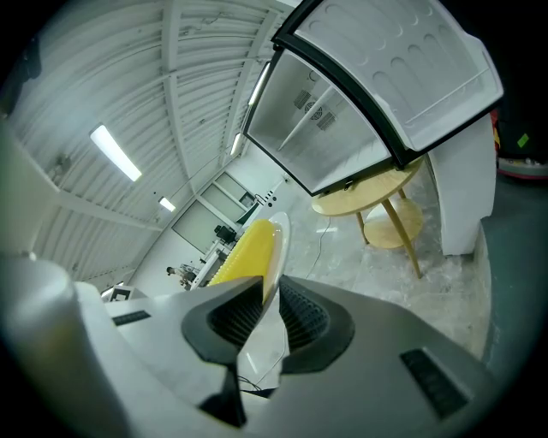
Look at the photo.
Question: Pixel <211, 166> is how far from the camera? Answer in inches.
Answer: Approximately 177.0 in.

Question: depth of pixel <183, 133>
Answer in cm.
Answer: Estimated at 212.9 cm.

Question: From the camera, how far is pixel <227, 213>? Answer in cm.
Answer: 542.9 cm or so.

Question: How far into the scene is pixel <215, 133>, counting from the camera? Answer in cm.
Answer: Roughly 320.8 cm from the viewpoint.

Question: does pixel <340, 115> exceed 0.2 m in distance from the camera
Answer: yes

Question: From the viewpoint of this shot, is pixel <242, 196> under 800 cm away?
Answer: yes

